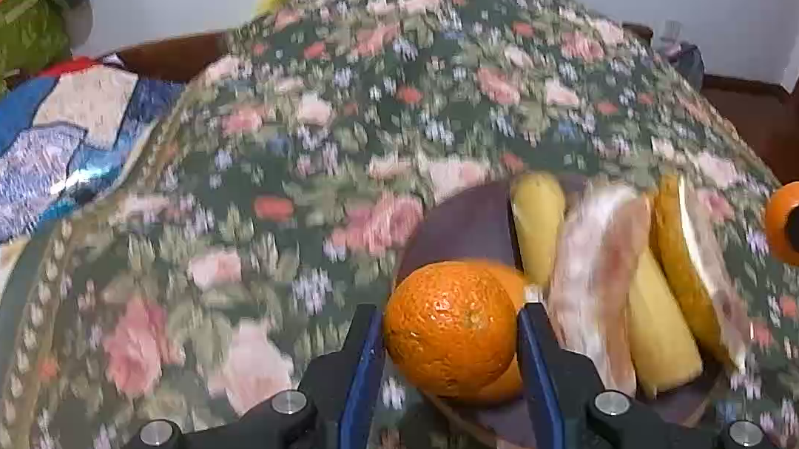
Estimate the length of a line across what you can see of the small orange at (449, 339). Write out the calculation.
Physical size ~ 3.6 cm
Endpoints: (449, 261), (449, 396)
Size in pixels = 396 - 261 = 135 px
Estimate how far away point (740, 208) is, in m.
0.334
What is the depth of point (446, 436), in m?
0.190
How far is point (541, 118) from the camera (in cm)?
41.3
